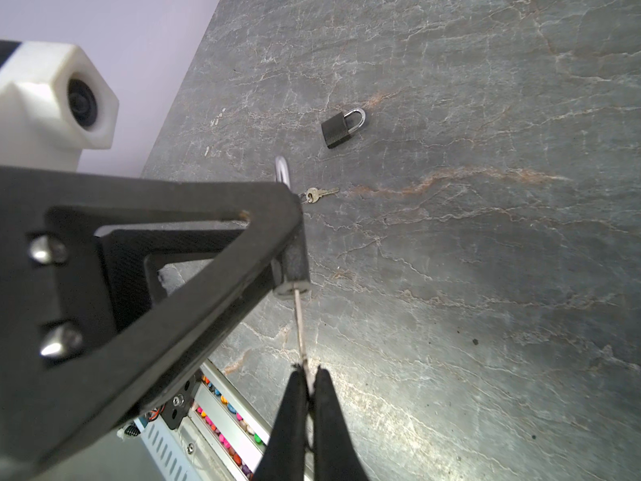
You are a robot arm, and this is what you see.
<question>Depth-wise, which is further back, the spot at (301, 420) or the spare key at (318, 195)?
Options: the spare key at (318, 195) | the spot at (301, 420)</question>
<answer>the spare key at (318, 195)</answer>
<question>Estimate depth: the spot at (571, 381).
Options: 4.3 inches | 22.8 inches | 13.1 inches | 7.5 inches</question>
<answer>7.5 inches</answer>
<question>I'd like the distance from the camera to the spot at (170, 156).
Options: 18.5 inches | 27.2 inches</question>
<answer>18.5 inches</answer>
